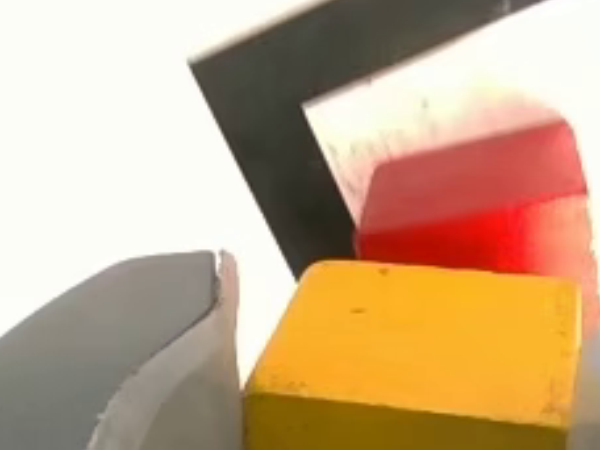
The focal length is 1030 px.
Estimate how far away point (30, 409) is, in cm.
8.9
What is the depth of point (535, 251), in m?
0.171
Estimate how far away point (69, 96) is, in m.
0.221
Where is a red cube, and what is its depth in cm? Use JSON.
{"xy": [475, 203], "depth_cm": 17.6}
